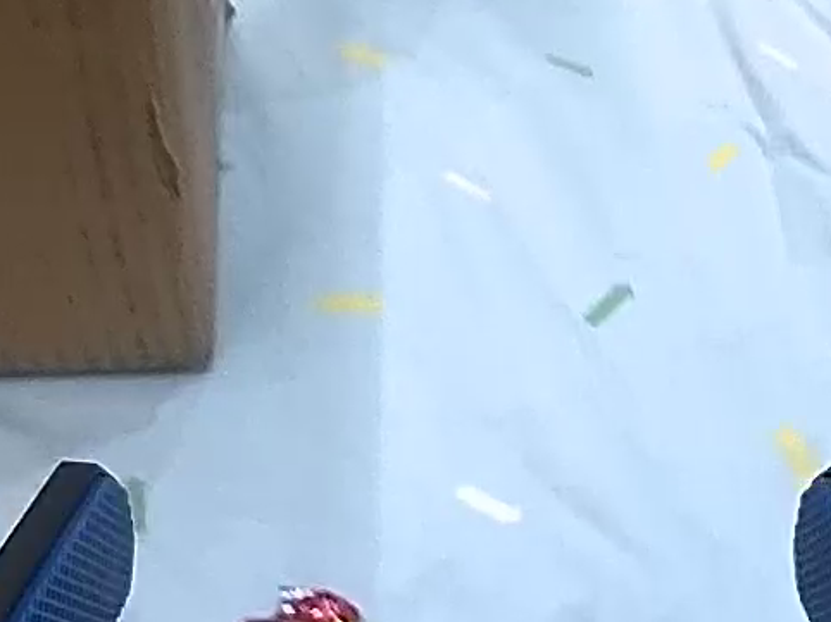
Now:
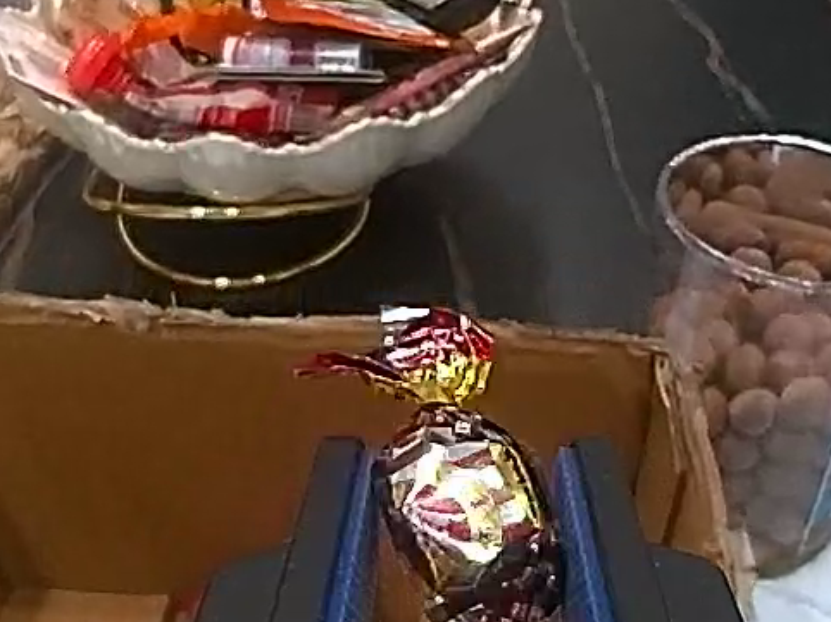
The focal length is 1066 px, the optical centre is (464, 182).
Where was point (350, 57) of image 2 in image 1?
out of view
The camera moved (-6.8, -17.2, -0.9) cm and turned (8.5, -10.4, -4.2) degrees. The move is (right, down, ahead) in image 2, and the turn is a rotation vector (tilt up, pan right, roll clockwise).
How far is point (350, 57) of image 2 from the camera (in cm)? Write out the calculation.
In image 1: out of view, so can't triangulate
Depth ≈ 47.6 cm
